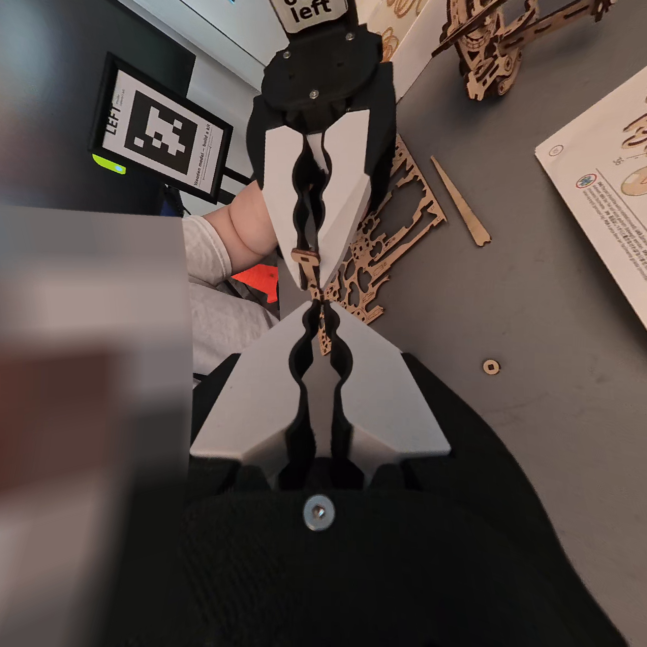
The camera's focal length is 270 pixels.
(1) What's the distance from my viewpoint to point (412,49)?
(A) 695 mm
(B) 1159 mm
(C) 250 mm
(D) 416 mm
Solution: C
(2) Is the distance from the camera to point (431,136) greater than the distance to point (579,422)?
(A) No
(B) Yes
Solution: B
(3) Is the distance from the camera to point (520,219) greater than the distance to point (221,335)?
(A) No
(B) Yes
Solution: A
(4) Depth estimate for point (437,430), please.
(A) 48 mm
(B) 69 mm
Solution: B
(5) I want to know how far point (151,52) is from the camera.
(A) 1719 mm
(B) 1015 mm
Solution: B
